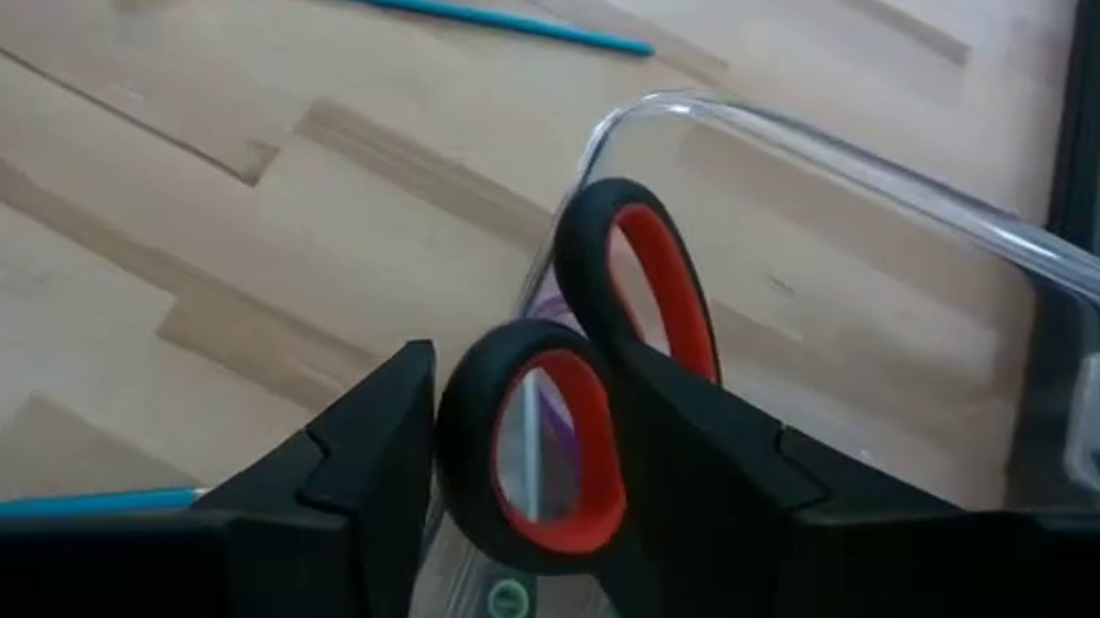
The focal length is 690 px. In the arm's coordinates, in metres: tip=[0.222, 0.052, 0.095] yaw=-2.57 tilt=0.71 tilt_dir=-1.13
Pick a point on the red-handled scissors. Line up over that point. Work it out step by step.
Red-handled scissors: pixel (585, 541)
Going straight down, the gripper lands at: (537, 381)
Error right in the image ≈ 0.012 m
Error up in the image ≈ -0.026 m
Image right, in the arm's axes = (cos(yaw), sin(yaw)) = (cos(-2.57), sin(-2.57)) = (-0.841, -0.541)
Image up, in the arm's axes = (-sin(yaw), cos(yaw)) = (0.541, -0.841)
Move = error right * image right + error up * image up = 0.012 * (-0.841, -0.541) + (-0.026) * (0.541, -0.841) = (-0.024, 0.015) m
Target = tip + move = (0.222, 0.052) + (-0.024, 0.015) = (0.198, 0.067) m
Distance to move = sqrt((-0.024)^2 + 0.015^2) = 0.028 m
Lined up before the move (within 0.02 m)? 0.028 >= 0.02, so no
